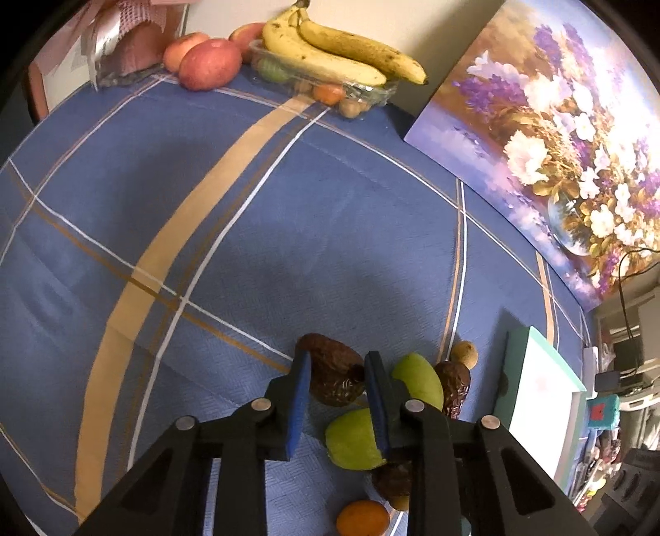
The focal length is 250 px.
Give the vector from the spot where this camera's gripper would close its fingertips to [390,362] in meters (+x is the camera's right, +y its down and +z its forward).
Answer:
(0.041, 0.017, 0.042)

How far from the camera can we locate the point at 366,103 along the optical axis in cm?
24.0

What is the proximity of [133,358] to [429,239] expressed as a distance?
0.25 metres

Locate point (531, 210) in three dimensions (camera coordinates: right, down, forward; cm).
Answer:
(29.4, -11.9, 28.0)

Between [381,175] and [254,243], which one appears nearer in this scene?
[254,243]

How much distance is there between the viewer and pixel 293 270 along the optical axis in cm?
16.9

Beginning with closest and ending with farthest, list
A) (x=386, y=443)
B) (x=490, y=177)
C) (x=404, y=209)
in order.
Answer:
(x=386, y=443), (x=404, y=209), (x=490, y=177)

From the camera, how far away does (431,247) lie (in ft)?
0.72

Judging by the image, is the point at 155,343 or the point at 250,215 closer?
the point at 155,343

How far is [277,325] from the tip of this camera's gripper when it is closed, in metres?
0.04

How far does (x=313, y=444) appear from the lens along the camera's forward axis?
13.8 centimetres

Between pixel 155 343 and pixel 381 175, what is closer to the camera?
pixel 155 343

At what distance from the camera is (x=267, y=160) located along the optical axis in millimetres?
190

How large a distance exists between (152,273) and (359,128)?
255 millimetres

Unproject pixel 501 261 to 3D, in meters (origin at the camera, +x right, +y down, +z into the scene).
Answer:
(0.206, -0.035, 0.261)

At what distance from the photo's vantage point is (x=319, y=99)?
0.24 m

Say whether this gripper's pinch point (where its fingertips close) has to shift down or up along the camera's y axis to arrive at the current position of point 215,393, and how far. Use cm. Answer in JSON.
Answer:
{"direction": "down", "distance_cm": 2.6}

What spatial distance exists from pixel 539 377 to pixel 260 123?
0.44 m

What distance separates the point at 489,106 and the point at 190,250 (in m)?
0.34

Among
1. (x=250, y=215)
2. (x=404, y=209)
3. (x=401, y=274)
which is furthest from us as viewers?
(x=404, y=209)

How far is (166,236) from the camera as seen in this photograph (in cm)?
14.4

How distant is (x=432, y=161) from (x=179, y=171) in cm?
28.9

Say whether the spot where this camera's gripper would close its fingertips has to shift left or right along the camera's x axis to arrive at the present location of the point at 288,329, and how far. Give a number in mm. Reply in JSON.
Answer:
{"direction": "left", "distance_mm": 28}

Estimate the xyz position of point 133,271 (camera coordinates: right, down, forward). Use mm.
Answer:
(-132, -12, 129)

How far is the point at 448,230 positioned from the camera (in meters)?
0.24

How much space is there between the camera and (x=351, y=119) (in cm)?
25.2
